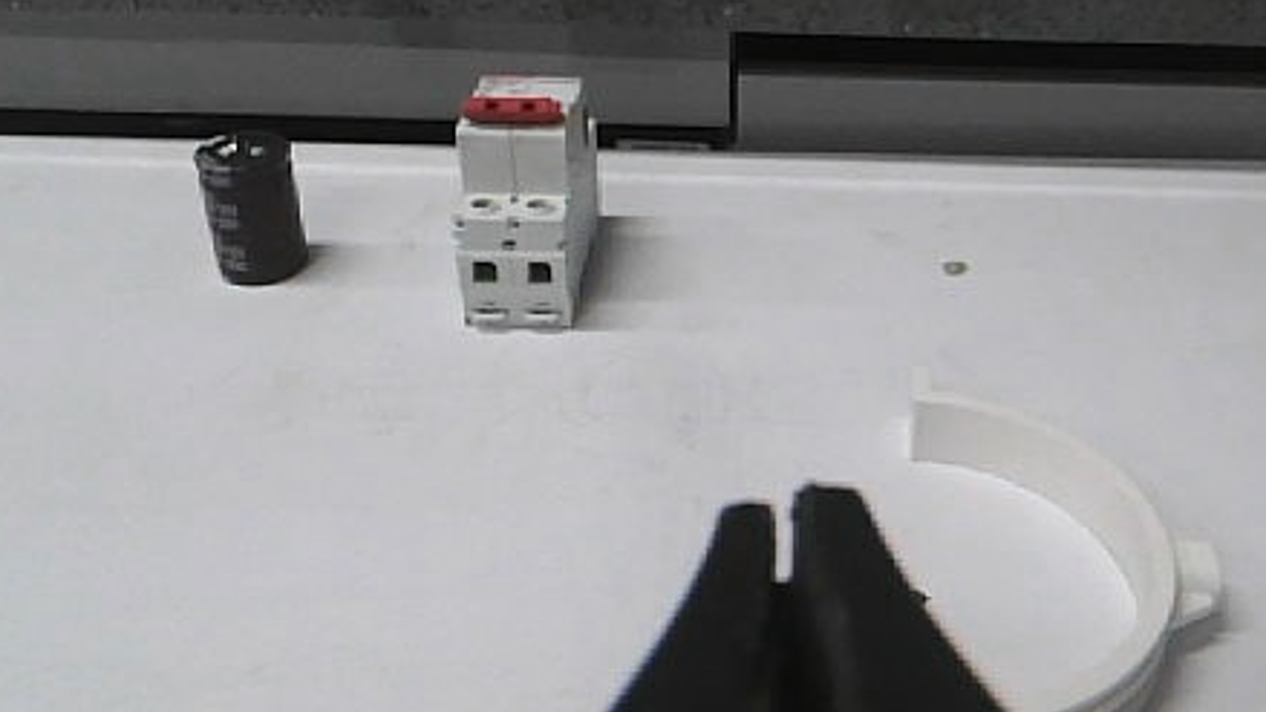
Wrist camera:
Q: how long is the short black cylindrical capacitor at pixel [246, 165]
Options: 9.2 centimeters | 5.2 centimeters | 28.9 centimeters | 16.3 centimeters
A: 5.2 centimeters
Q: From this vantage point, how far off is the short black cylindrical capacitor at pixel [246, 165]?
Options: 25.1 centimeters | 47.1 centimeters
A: 47.1 centimeters
